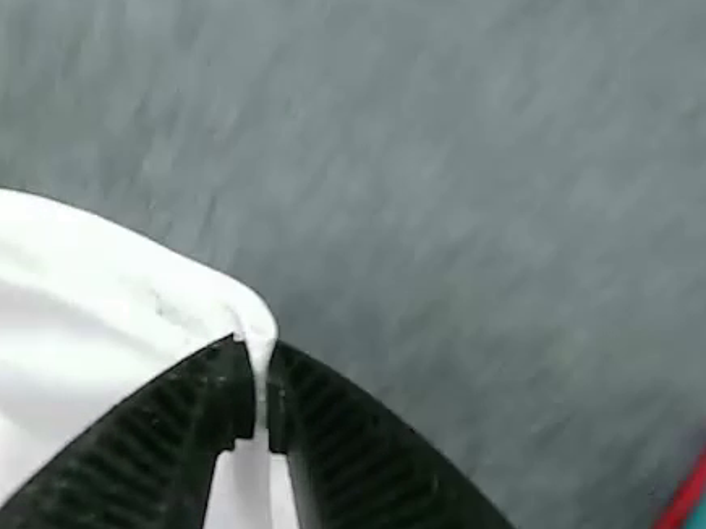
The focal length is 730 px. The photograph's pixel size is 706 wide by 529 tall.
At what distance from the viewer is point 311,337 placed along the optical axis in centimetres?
31.3

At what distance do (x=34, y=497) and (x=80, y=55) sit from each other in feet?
0.88

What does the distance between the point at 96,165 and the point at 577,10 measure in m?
0.23

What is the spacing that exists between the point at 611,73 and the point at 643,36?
0.02m

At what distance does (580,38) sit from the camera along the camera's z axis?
0.35m

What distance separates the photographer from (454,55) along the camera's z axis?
0.34 m

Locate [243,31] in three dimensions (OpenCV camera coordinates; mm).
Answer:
(-49, -105, 328)

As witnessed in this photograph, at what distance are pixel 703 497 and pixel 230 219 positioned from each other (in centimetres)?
21.9

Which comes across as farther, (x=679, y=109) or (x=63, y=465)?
(x=679, y=109)

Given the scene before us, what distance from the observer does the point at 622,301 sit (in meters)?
0.34

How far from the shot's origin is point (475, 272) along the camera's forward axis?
0.33 meters

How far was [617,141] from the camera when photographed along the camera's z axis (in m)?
0.34

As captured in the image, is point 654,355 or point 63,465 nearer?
point 63,465

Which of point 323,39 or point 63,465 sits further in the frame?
point 323,39

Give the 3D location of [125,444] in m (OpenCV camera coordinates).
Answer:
(-0.032, 0.026, 0.103)

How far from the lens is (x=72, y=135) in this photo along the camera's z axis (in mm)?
311

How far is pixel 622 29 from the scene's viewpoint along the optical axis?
1.144 feet
